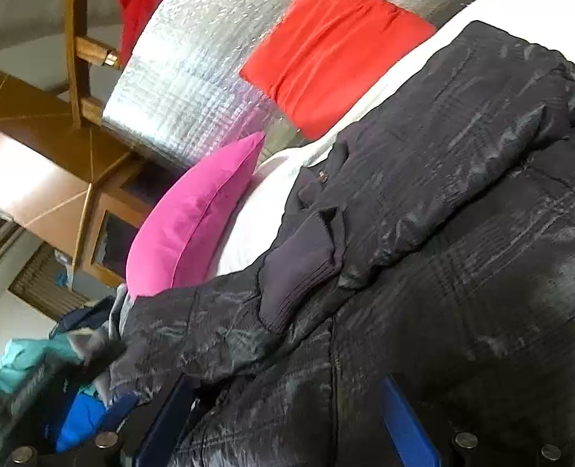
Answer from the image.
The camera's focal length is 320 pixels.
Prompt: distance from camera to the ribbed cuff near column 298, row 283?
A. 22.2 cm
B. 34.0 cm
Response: A.

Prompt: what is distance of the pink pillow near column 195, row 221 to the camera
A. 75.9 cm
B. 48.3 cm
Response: B.

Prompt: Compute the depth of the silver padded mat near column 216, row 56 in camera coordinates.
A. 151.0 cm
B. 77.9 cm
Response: B.

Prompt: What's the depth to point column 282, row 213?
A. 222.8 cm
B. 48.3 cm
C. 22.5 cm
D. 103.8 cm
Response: B.

